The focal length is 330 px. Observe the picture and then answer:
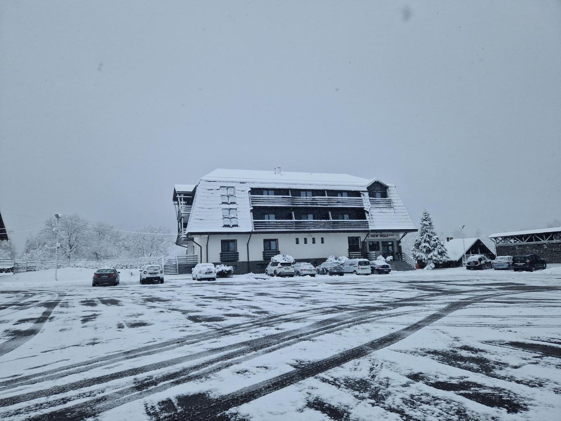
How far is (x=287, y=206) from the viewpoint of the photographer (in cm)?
3797

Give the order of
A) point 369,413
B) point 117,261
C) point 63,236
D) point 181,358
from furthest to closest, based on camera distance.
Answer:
point 63,236 > point 117,261 > point 181,358 > point 369,413

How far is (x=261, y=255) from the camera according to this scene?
122 ft

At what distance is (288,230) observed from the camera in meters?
37.0

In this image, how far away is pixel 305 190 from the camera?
40.0 metres

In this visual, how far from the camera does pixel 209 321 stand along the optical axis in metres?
8.19

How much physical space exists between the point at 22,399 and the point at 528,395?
5.52 metres

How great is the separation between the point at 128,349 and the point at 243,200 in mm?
31770

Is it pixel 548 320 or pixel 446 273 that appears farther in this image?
pixel 446 273

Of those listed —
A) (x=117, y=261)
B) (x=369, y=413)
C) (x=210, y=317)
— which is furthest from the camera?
(x=117, y=261)

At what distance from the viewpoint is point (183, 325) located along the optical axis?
7.70 metres

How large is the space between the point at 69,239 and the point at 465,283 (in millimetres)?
66973

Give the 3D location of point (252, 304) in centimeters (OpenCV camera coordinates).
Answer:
(-96, 320, 1113)

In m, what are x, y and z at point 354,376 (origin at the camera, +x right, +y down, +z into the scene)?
(0.93, 2.08, 4.11)

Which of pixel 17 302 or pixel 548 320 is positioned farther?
pixel 17 302

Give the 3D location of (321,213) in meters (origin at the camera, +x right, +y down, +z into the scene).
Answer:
(5.15, 0.33, 41.06)

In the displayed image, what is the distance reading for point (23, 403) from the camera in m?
3.61

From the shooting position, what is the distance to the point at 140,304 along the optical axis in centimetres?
1211

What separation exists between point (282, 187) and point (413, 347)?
33.6 meters

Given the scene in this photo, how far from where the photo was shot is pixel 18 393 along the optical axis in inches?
154

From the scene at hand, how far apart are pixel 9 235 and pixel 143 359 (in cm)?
7479

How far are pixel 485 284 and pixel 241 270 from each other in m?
23.9

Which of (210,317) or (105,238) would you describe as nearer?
(210,317)
